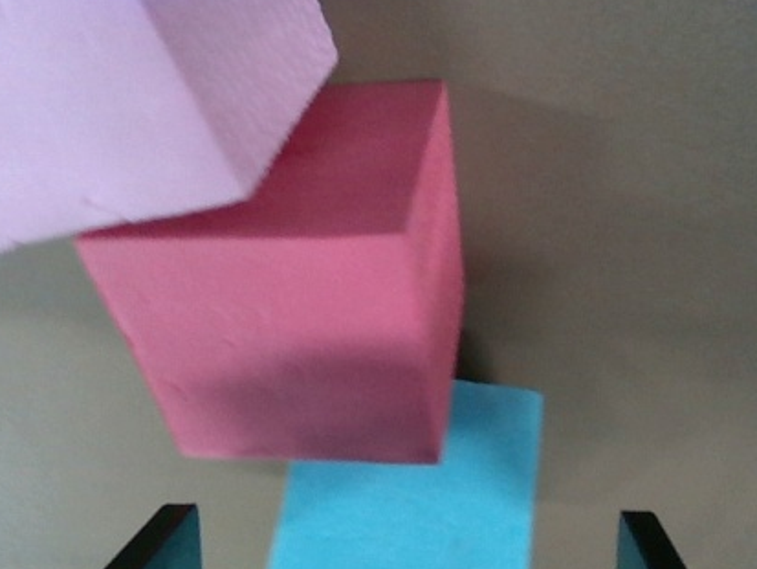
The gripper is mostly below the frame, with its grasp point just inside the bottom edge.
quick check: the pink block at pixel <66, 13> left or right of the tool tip left
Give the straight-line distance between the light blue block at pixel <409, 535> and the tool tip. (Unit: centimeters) 0.3 centimeters
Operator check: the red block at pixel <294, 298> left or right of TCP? left
